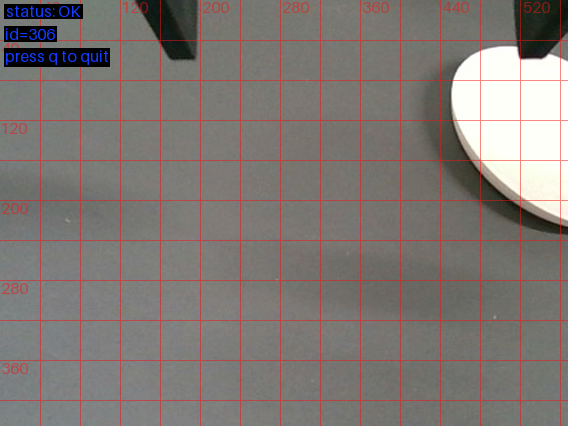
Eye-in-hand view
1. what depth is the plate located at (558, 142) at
46.3cm
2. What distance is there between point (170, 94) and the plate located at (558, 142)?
33.0cm
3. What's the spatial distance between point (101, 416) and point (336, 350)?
13.2cm
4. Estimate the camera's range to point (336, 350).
32.1cm
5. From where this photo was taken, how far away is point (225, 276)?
33.6cm
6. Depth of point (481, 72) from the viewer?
47.8cm
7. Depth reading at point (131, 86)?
40.9cm
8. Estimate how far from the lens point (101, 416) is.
27.9cm
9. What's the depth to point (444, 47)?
51.6cm
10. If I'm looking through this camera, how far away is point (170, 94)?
41.2cm
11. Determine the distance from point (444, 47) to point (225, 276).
32.8cm
